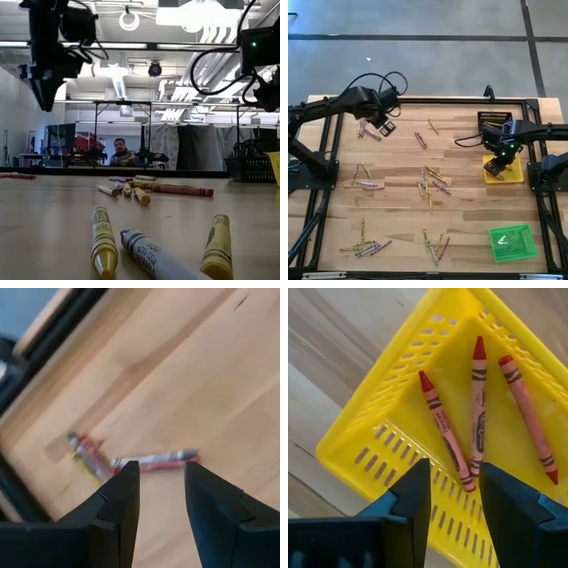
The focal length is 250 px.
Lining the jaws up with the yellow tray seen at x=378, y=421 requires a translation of 4.9 cm to the left and 0.1 cm up.
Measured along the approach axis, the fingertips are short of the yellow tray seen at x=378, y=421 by 6.3 cm.
